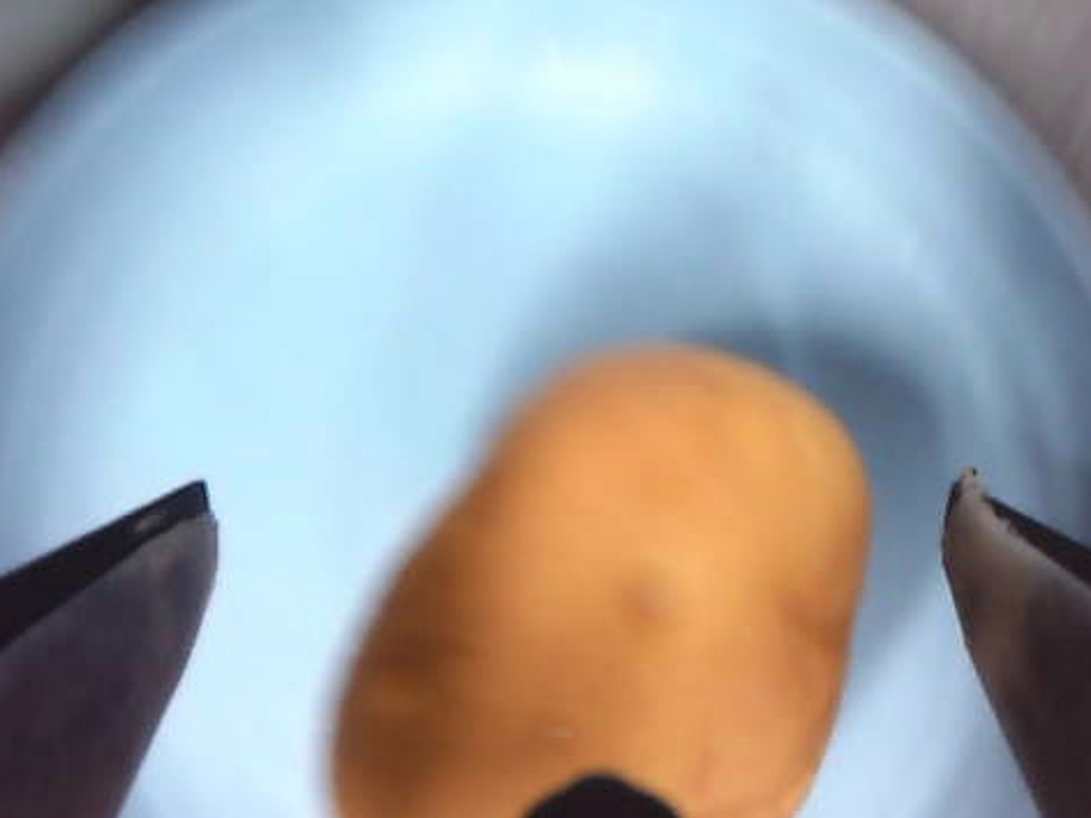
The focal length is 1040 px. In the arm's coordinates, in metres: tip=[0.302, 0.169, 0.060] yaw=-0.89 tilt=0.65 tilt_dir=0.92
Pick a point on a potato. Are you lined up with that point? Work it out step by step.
Potato: at (615, 601)
Spot straight below the gripper: (583, 510)
Gap right in the image ≈ 0.005 m
Gap up in the image ≈ -0.011 m
Image right, in the arm's axes = (cos(yaw), sin(yaw)) = (cos(-0.89), sin(-0.89)) = (0.629, -0.777)
Image up, in the arm's axes = (-sin(yaw), cos(yaw)) = (0.777, 0.629)
Move = gap right × image right + gap up × image up = 0.005 × (0.629, -0.777) + (-0.011) × (0.777, 0.629) = (-0.005, -0.011) m
Target = tip + move = (0.302, 0.169) + (-0.005, -0.011) = (0.297, 0.158) m
Distance to move = √((-0.005)² + (-0.011)²) = 0.012 m
Lined up (within 0.02 m)? 0.012 < 0.02, so yes
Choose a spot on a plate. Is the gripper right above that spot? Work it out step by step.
Plate: at (290, 264)
Spot straight below the gripper: (583, 510)
Gap right in the image ≈ -0.061 m
Gap up in the image ≈ 0.046 m
Image right, in the arm's axes = (cos(yaw), sin(yaw)) = (cos(-0.89), sin(-0.89)) = (0.629, -0.777)
Image up, in the arm's axes = (-sin(yaw), cos(yaw)) = (0.777, 0.629)
Move = gap right × image right + gap up × image up = -0.061 × (0.629, -0.777) + 0.046 × (0.777, 0.629) = (-0.003, 0.076) m
Target = tip + move = (0.302, 0.169) + (-0.003, 0.076) = (0.299, 0.245) m
Distance to move = √((-0.003)² + 0.076²) = 0.076 m
Lined up (within 0.02 m)? 0.076 ≥ 0.02, so no
